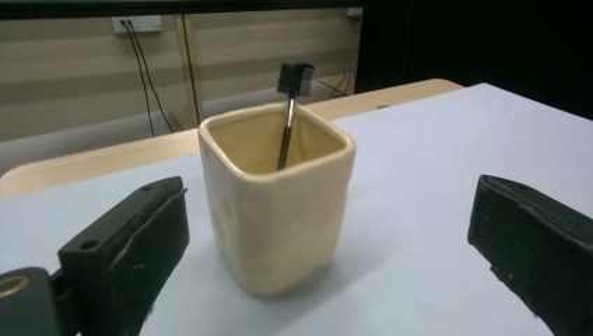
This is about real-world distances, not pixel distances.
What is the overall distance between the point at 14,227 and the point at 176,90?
122.4 centimetres

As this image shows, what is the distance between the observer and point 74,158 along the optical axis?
1.244 feet

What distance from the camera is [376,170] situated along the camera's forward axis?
0.356 m

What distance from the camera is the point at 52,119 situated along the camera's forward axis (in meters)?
1.165

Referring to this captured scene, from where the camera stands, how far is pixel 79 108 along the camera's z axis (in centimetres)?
119.5

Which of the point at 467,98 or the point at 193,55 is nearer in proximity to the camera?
the point at 467,98

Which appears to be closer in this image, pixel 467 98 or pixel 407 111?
pixel 407 111

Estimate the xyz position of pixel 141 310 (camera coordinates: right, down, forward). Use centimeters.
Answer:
(-3.5, 3.2, 6.9)

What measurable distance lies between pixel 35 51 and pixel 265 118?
4.100ft

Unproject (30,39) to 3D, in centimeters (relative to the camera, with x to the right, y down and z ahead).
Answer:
(-89.9, -43.1, 101.6)

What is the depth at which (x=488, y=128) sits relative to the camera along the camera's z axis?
18.05 inches

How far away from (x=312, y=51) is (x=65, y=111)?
1200mm

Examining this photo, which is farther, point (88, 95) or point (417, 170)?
point (88, 95)

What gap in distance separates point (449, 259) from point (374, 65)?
1.334 meters

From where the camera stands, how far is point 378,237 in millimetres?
272

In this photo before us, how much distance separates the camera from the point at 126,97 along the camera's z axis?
1268 mm

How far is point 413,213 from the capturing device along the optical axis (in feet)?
0.985
